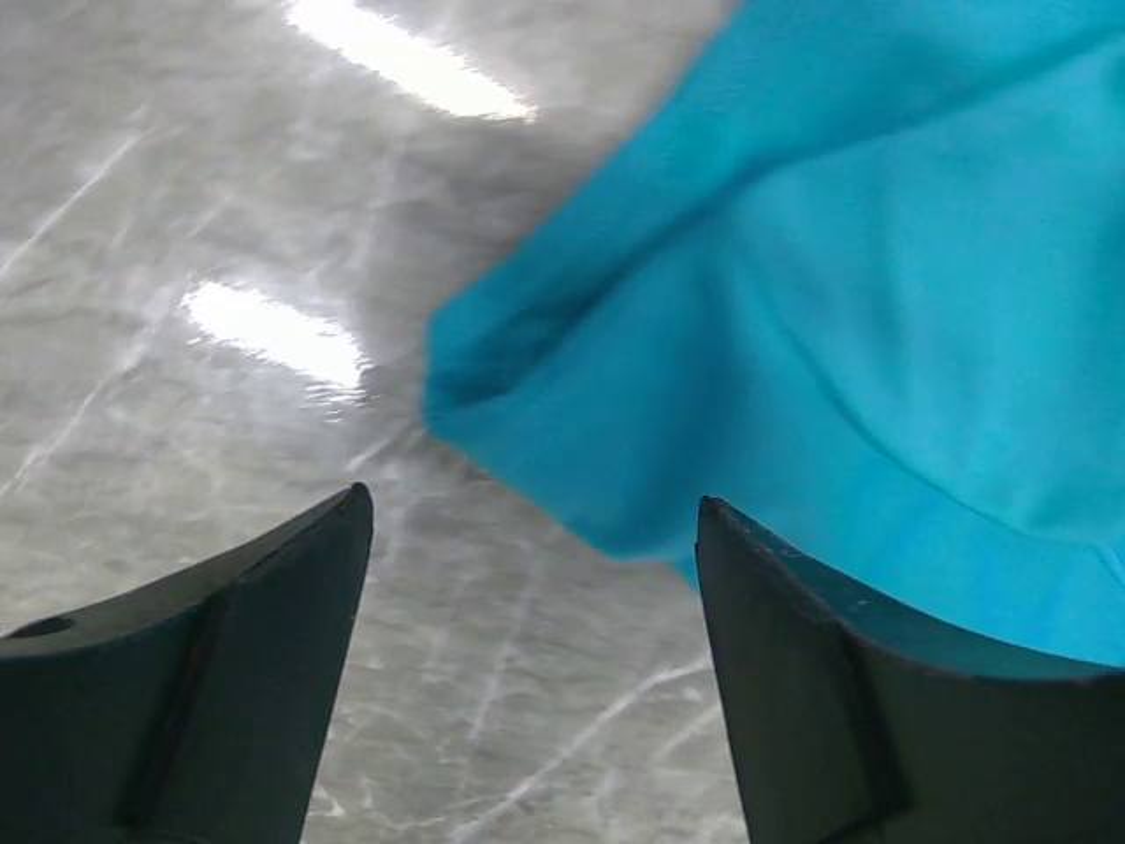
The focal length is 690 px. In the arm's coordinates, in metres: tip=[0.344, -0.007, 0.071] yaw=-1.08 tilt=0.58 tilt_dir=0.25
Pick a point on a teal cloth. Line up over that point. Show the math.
Teal cloth: pixel (830, 303)
Spot straight below the gripper: (512, 429)
Offset right in the image ≈ 0.094 m
Offset up in the image ≈ 0.035 m
Image right, in the arm's axes = (cos(yaw), sin(yaw)) = (cos(-1.08), sin(-1.08)) = (0.471, -0.882)
Image up, in the arm's axes = (-sin(yaw), cos(yaw)) = (0.882, 0.471)
Move = offset right · image right + offset up · image up = 0.094 · (0.471, -0.882) + 0.035 · (0.882, 0.471) = (0.075, -0.066) m
Goal = tip + move = (0.344, -0.007) + (0.075, -0.066) = (0.419, -0.073) m
Distance to move = √(0.075² + (-0.066)²) = 0.100 m
Already lined up (within 0.02 m)? 0.100 ≥ 0.02, so no
